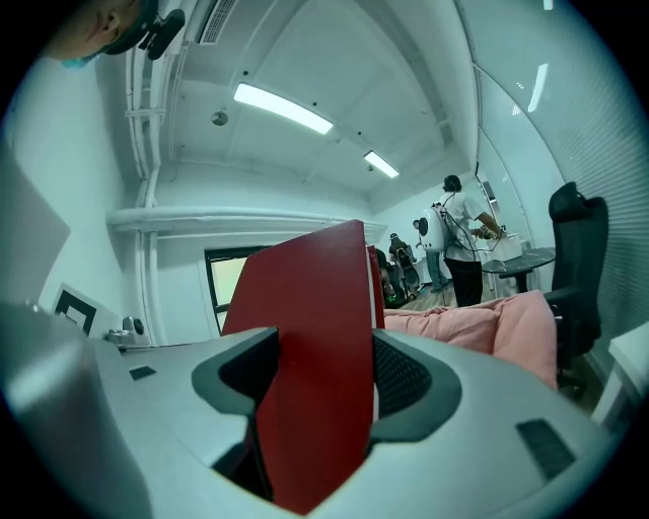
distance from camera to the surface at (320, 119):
143.4cm
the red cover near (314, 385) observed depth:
6.8cm
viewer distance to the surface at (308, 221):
255.0cm
